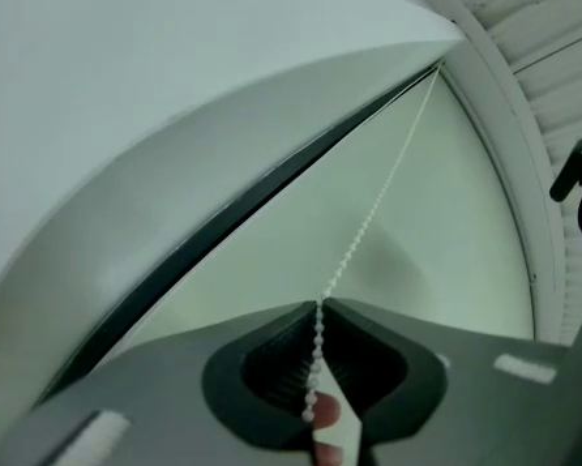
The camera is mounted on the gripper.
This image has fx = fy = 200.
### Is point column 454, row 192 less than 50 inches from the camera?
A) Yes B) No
A) Yes

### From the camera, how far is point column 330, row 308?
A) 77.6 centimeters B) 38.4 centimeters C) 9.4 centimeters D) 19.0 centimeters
C) 9.4 centimeters

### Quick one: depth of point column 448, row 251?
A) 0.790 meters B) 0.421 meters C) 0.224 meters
B) 0.421 meters

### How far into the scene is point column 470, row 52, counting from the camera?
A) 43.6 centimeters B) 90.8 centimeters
A) 43.6 centimeters

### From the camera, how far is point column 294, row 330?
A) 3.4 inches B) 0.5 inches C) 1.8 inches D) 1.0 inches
A) 3.4 inches

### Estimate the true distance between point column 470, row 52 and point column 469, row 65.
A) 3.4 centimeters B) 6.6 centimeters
B) 6.6 centimeters

